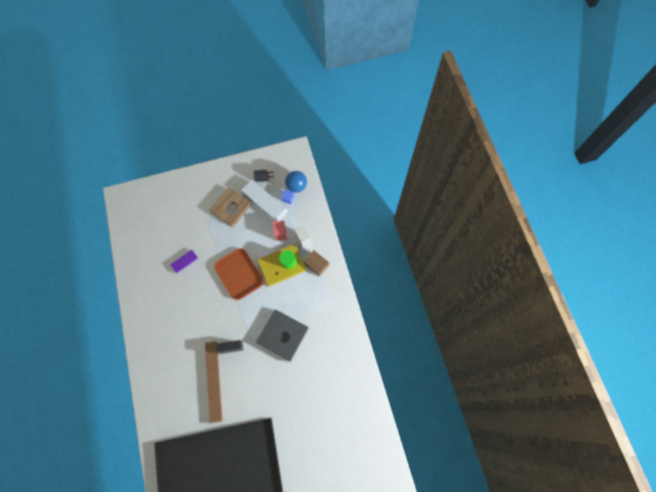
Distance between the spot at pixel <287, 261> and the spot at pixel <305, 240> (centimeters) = 6.8
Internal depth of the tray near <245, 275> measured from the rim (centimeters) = 0.9
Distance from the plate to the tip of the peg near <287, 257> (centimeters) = 3.6
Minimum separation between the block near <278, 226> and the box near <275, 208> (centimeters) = 0.9
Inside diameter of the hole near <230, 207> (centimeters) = 3.7
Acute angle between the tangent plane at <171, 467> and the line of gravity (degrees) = 90
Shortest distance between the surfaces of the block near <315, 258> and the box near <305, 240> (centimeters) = 1.8
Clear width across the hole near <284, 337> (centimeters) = 2.6
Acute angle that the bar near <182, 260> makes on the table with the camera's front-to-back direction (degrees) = 54
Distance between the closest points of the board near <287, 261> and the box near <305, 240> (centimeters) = 1.0
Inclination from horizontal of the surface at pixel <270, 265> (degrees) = 0
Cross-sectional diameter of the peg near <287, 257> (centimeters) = 3.7
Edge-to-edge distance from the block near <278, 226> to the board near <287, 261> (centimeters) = 2.2
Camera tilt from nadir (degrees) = 19
